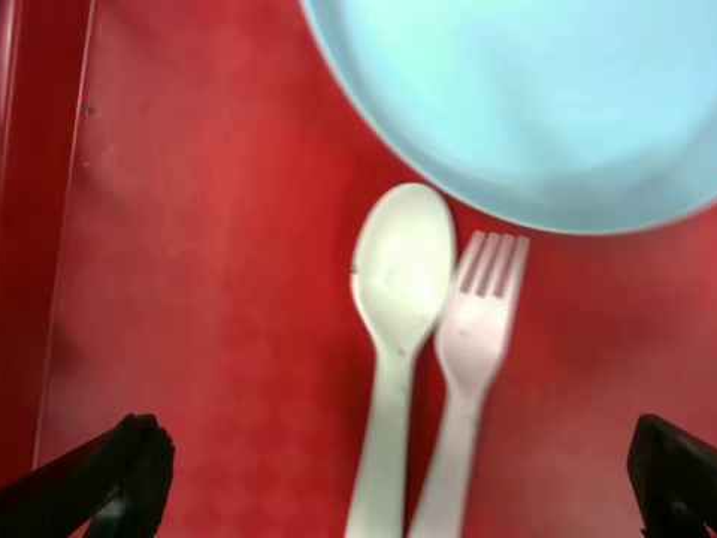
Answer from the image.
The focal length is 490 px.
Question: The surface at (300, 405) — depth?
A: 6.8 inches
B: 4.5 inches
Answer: A: 6.8 inches

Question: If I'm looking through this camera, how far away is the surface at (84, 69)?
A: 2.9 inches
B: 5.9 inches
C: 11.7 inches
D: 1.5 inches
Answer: B: 5.9 inches

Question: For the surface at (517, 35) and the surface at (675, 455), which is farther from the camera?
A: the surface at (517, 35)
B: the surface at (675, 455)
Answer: A: the surface at (517, 35)

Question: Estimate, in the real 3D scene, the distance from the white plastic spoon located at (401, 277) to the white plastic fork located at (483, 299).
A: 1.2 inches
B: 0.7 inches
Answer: A: 1.2 inches

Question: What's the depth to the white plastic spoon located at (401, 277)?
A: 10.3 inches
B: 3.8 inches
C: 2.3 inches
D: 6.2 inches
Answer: D: 6.2 inches

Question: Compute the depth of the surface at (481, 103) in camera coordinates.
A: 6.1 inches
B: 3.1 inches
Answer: A: 6.1 inches

